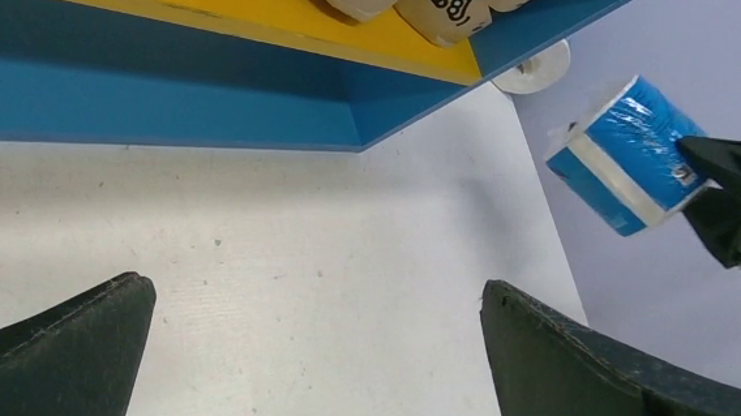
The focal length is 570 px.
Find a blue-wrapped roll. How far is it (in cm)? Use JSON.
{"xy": [619, 162], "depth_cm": 46.5}
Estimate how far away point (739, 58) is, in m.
0.681
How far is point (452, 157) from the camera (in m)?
0.659
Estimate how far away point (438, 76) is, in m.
0.404
